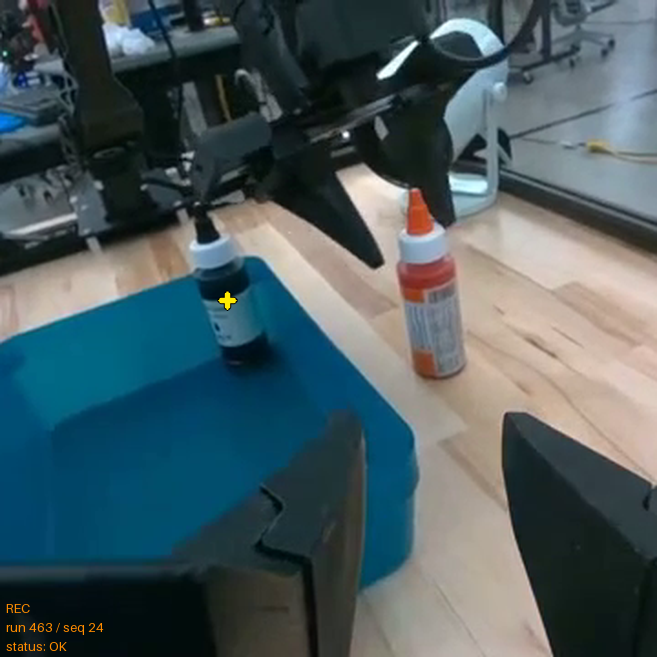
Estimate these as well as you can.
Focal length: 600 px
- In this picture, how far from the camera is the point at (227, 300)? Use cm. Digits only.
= 39.6
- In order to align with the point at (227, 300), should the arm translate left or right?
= left
